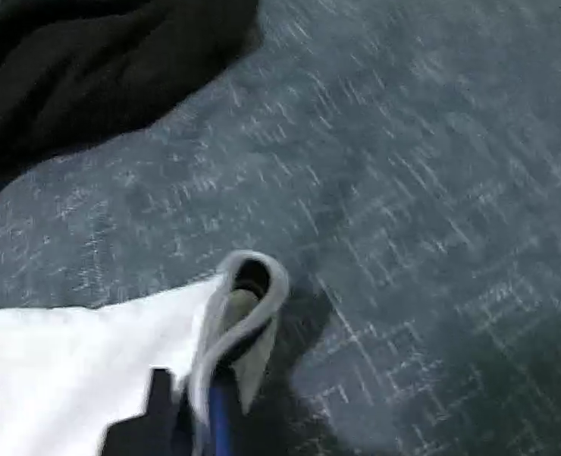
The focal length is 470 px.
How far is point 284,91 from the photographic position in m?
0.221

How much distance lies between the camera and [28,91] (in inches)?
8.87

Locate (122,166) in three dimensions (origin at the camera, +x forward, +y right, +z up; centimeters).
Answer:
(22.3, -7.8, 3.2)

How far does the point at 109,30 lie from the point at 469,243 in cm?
22.3

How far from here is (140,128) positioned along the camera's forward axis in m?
0.241

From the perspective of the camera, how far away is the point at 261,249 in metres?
0.167

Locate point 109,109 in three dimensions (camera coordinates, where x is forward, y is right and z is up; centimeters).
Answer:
(23.7, -9.1, 6.6)

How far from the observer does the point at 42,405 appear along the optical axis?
13.3 cm

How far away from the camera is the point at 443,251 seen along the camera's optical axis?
0.485 ft

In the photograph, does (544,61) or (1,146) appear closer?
(544,61)

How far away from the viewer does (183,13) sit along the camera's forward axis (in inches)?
10.23

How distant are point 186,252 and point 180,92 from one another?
109mm

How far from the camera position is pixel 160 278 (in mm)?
172

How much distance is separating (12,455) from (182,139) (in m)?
0.161

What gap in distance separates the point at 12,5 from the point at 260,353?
0.273m

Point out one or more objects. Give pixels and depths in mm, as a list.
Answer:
- black garment (79,64): 233 mm

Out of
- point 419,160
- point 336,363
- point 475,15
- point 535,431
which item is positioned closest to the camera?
point 535,431

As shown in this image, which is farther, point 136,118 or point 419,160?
point 136,118
